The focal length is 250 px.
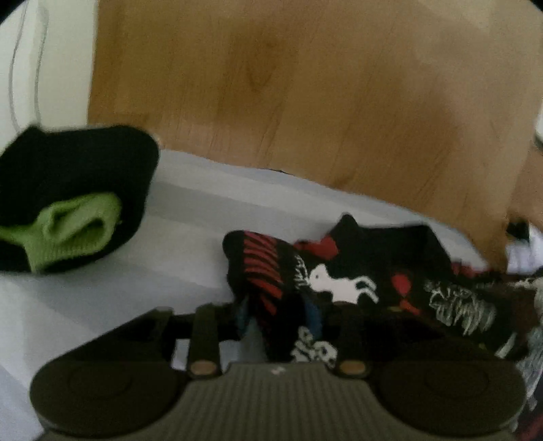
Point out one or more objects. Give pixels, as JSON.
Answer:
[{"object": "black garment", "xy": [356, 271]}]

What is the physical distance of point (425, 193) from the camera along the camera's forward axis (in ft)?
1.149

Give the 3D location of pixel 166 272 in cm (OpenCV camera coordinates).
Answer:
(-7.8, 3.1, 16.4)

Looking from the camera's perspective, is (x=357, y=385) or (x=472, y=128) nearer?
(x=357, y=385)

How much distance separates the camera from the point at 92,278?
139mm

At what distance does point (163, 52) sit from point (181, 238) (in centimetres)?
24.8

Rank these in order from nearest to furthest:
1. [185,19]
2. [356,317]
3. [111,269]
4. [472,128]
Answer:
[356,317] → [111,269] → [185,19] → [472,128]

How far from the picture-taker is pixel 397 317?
0.084 meters

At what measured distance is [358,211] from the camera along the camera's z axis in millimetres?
301

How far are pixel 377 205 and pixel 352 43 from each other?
216mm

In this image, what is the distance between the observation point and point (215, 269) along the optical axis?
17.9 centimetres

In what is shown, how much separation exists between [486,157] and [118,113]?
1.849ft

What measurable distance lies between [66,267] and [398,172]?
0.398 meters

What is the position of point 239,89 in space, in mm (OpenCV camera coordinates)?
(-49, -172, 278)

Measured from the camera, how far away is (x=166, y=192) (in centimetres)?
23.4

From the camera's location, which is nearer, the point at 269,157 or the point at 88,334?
the point at 88,334

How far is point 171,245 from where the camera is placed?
0.606 feet

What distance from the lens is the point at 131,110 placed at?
0.284 meters
